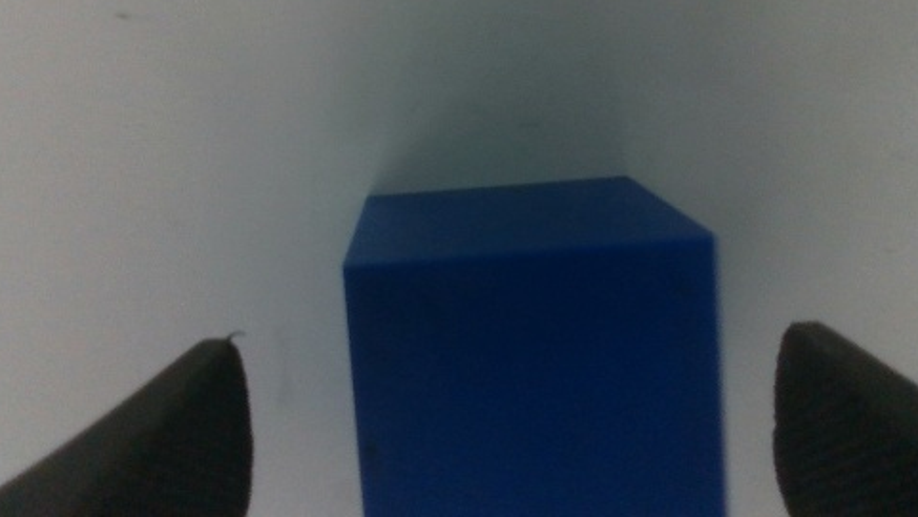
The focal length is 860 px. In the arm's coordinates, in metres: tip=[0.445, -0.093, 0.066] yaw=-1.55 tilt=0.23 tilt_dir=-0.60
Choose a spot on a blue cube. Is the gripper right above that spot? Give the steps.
Blue cube: pixel (531, 346)
Where the gripper would land: (505, 383)
Error right in the image ≈ 0.004 m
Error up in the image ≈ 0.005 m
Image right, in the arm's axes = (cos(yaw), sin(yaw)) = (cos(-1.55), sin(-1.55)) = (0.021, -1.000)
Image up, in the arm's axes = (-sin(yaw), cos(yaw)) = (1.000, 0.021)
Move = error right × image right + error up × image up = 0.004 × (0.021, -1.000) + 0.005 × (1.000, 0.021) = (0.005, -0.004) m
Goal = tip + move = (0.445, -0.093) + (0.005, -0.004) = (0.450, -0.097) m
Distance to move = √(0.005² + (-0.004)²) = 0.006 m
Lined up (within 0.02 m)? 0.006 < 0.02, so yes
